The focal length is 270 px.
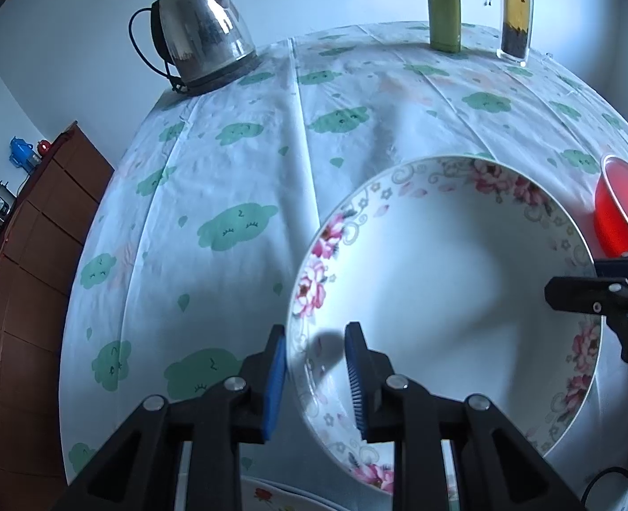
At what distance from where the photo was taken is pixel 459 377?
11.9 cm

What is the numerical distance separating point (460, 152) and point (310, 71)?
27.1 cm

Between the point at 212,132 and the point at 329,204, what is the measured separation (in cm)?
21.4

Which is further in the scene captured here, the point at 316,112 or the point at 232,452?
the point at 316,112

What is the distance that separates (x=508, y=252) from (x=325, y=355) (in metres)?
0.117

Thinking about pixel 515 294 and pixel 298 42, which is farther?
pixel 298 42

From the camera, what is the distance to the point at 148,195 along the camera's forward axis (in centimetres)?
27.4

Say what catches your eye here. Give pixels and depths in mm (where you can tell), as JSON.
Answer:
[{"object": "green flask", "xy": [443, 7]}, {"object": "steel kettle", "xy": [200, 30]}, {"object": "desk", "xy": [235, 172], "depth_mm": 249}, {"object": "floral bowl", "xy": [439, 296], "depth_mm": 133}, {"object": "clear jar", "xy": [517, 12]}]

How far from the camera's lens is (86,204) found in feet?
4.919

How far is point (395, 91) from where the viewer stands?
0.271 metres

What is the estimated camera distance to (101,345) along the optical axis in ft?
0.607

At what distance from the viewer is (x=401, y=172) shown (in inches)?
4.89

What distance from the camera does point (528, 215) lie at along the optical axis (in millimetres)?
116

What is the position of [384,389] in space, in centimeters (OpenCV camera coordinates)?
(2.1, 4.1, 7.4)

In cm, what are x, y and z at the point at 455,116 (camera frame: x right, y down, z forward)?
(14.8, -14.7, 23.1)

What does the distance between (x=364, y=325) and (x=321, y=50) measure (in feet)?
1.625

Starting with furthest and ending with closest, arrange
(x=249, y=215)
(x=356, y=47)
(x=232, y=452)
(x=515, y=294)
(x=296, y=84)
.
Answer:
(x=356, y=47) → (x=296, y=84) → (x=249, y=215) → (x=515, y=294) → (x=232, y=452)

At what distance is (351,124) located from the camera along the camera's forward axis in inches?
9.81
